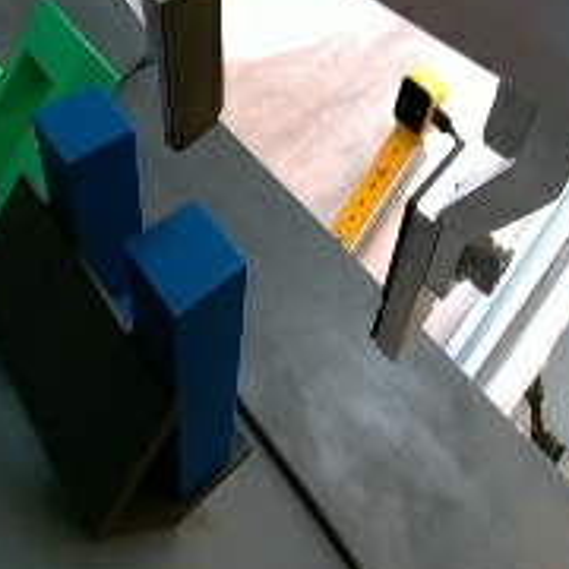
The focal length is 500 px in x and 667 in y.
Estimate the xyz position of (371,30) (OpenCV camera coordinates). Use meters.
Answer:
(0.115, -0.255, 0.680)

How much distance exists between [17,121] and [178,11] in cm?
25.3

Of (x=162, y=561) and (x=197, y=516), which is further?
(x=197, y=516)

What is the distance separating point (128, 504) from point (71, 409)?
36 millimetres

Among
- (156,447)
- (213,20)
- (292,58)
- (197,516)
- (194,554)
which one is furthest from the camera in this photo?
(292,58)

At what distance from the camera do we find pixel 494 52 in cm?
7.3

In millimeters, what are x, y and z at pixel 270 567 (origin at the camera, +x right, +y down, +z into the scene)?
(-8, 115, 264)

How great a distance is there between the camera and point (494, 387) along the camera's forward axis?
1.720 feet

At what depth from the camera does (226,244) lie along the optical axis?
0.554 feet

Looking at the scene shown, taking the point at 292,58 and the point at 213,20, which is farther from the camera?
the point at 292,58

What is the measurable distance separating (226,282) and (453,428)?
13.41 inches

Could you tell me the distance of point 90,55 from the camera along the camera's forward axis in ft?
0.975

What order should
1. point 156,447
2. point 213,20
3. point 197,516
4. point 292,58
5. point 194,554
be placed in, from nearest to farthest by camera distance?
1. point 213,20
2. point 156,447
3. point 194,554
4. point 197,516
5. point 292,58

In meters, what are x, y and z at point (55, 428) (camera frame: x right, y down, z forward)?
(-0.089, 0.042, 0.185)

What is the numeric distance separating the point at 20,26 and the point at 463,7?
54.3 centimetres

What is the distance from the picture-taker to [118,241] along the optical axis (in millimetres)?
217

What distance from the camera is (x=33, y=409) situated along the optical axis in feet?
0.625

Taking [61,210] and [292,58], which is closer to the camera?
[61,210]

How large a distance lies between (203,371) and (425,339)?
1.179 feet

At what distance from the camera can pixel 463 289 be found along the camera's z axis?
58.7 centimetres

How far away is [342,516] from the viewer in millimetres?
374

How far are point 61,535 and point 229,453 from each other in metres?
0.089

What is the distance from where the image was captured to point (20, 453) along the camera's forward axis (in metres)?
0.172
